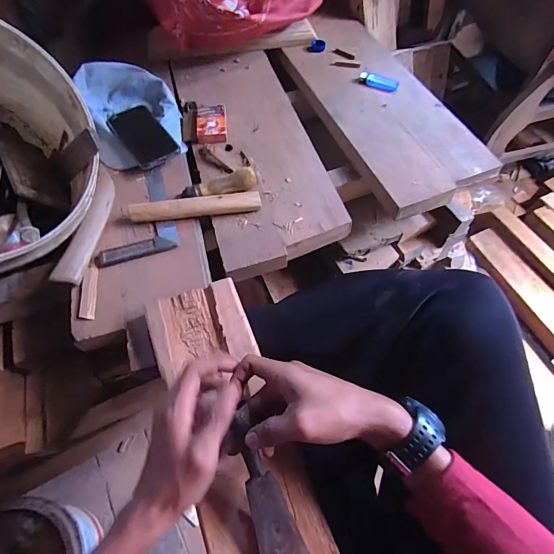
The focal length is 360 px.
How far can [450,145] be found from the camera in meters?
0.66

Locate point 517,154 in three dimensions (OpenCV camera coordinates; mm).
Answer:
(1012, -518, 1524)

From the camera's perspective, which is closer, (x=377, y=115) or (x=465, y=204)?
(x=377, y=115)

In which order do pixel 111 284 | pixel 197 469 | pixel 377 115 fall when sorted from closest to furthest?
1. pixel 197 469
2. pixel 111 284
3. pixel 377 115

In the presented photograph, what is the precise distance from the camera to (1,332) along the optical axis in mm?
606

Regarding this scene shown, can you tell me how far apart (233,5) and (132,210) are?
44.2cm

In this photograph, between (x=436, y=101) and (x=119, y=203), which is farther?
(x=436, y=101)

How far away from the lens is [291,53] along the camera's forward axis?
0.82 m

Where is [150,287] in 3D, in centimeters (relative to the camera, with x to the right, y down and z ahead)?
(-18.0, 1.5, 51.3)

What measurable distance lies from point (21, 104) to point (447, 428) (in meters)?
0.70

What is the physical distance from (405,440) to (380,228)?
18.52 inches

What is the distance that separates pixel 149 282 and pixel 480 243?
4.109 ft

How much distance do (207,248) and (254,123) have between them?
28.1 centimetres

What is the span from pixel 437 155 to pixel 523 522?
0.55 m

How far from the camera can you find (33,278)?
0.57m

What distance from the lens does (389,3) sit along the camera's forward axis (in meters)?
0.89

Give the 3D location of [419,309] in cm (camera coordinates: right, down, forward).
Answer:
(13.8, 3.1, 35.1)

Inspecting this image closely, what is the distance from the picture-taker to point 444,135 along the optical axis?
674mm

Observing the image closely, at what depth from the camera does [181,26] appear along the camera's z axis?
2.298ft

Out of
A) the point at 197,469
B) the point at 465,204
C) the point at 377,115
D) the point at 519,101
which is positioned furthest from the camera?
the point at 465,204

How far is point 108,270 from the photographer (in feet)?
1.72

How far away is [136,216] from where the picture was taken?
1.796 ft
